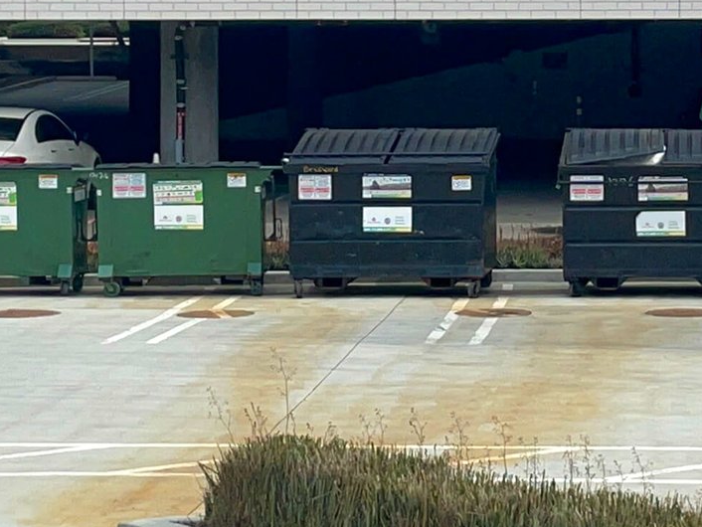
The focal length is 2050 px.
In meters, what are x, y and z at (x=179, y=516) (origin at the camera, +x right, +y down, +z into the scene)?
(-0.86, 1.27, 10.36)

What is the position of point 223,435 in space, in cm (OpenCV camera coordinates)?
(-81, 109, 1310)

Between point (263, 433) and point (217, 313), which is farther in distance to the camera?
point (217, 313)

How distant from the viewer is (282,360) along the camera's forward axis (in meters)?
16.7

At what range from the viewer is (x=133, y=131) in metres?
40.6

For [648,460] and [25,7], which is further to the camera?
[25,7]

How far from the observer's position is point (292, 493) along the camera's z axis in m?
9.46

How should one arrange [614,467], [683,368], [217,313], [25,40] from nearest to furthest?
[614,467] < [683,368] < [217,313] < [25,40]

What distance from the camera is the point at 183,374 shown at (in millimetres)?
15898

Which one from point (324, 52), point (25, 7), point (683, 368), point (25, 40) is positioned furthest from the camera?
point (25, 40)

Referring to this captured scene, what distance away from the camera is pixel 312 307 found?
66.8 feet

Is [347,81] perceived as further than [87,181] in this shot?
Yes

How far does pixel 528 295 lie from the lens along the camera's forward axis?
2137 cm

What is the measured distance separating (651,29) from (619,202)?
22.6 meters

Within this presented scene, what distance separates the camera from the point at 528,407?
14121mm

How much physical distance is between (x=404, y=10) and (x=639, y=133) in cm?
612

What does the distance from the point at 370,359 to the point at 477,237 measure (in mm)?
4258

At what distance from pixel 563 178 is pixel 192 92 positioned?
9.17m

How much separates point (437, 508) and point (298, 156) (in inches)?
483

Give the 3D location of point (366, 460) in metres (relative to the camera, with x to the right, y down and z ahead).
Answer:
(0.07, 0.94, 9.82)

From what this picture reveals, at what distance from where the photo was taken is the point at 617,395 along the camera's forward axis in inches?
574

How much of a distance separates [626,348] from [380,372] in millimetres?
2427

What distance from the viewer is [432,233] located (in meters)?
20.8
